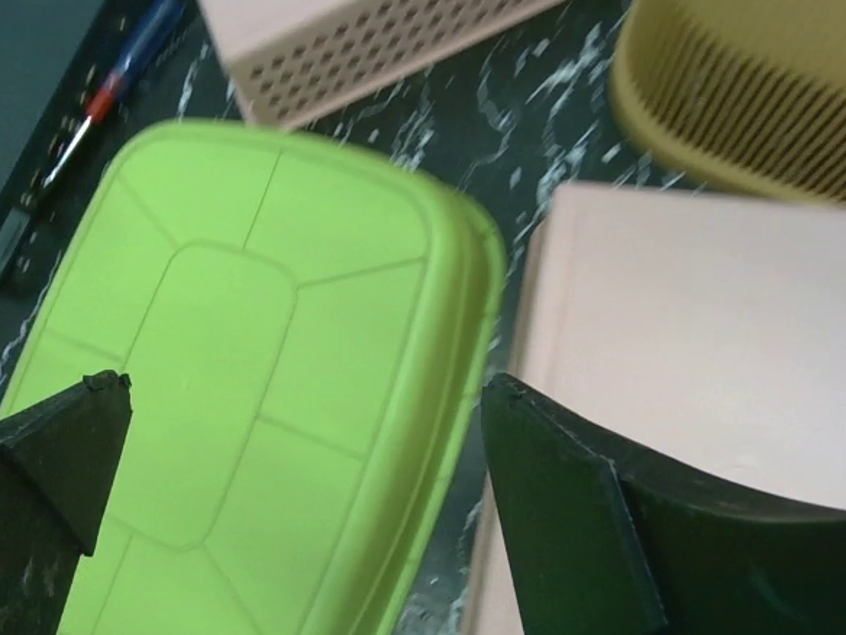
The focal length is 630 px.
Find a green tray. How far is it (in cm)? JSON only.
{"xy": [278, 280], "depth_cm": 34.6}
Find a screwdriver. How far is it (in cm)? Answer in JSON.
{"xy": [154, 29], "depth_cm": 50.0}
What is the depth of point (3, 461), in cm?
9.3
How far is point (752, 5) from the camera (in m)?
0.27
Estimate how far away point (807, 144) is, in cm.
30.6
